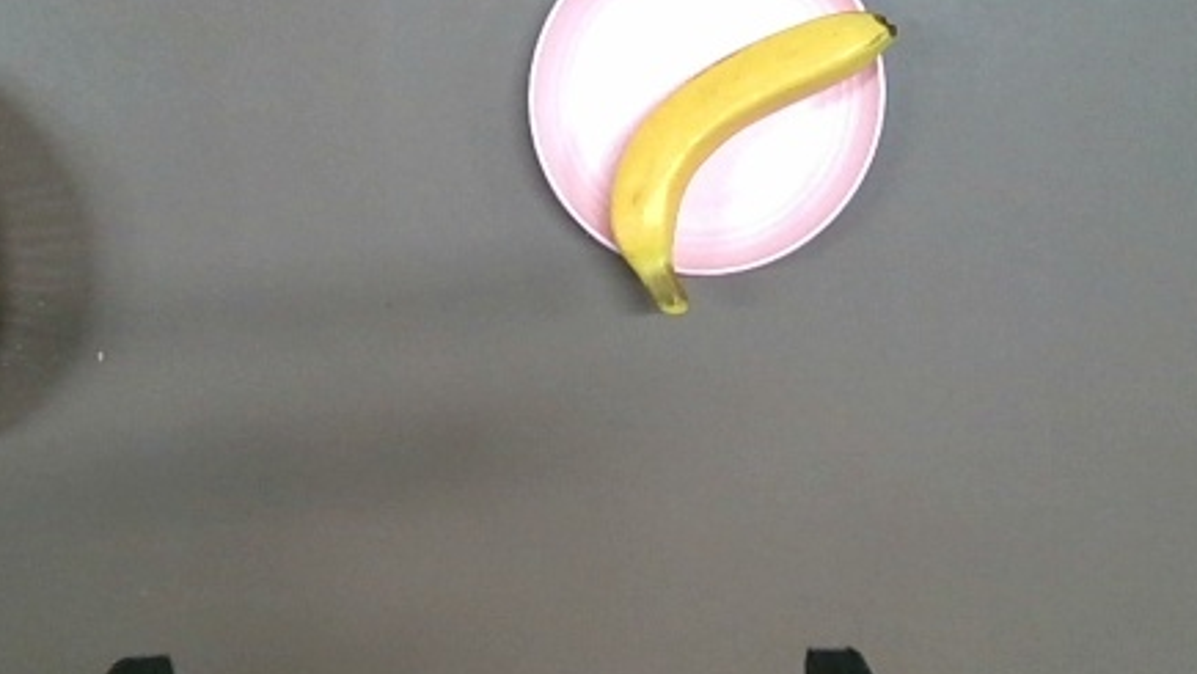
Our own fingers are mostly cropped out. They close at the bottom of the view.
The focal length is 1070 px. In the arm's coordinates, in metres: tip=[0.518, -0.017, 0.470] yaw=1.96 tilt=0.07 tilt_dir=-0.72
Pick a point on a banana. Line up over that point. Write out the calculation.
Banana: at (804, 59)
Going straight down, the gripper lands at: (583, 269)
Error right in the picture ≈ 0.118 m
Error up in the picture ≈ 0.116 m
Picture right, in the arm's axes = (cos(yaw), sin(yaw)) = (cos(1.96), sin(1.96)) = (-0.379, 0.925)
Picture up, in the arm's axes = (-sin(yaw), cos(yaw)) = (-0.925, -0.379)
Move = error right * picture right + error up * picture up = 0.118 * (-0.379, 0.925) + 0.116 * (-0.925, -0.379) = (-0.152, 0.065) m
Target = tip + move = (0.518, -0.017) + (-0.152, 0.065) = (0.366, 0.048) m
Length of the move = sqrt((-0.152)^2 + 0.065^2) = 0.165 m
Already lined up (within 0.02 m)? 0.165 >= 0.02, so no
